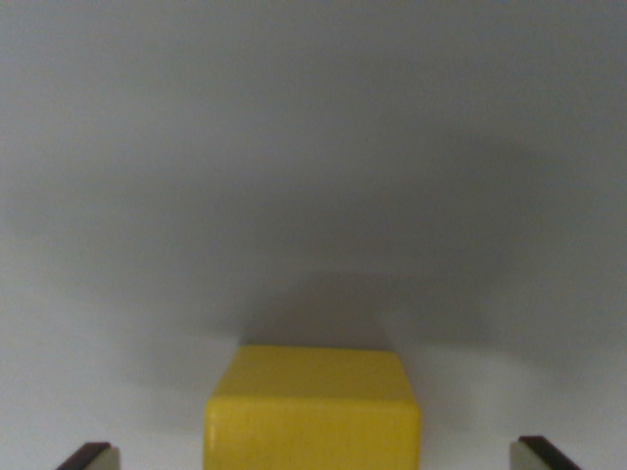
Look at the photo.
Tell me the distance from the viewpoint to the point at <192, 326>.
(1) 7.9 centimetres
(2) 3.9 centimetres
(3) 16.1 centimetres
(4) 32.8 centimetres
3
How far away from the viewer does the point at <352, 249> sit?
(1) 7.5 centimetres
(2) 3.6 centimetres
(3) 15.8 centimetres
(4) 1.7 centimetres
3
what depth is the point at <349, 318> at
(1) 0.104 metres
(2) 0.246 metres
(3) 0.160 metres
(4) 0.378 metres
3
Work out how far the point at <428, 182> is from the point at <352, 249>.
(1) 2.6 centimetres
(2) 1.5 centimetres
1
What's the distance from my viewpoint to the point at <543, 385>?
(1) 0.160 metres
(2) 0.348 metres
1
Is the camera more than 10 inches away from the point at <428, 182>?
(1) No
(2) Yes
1
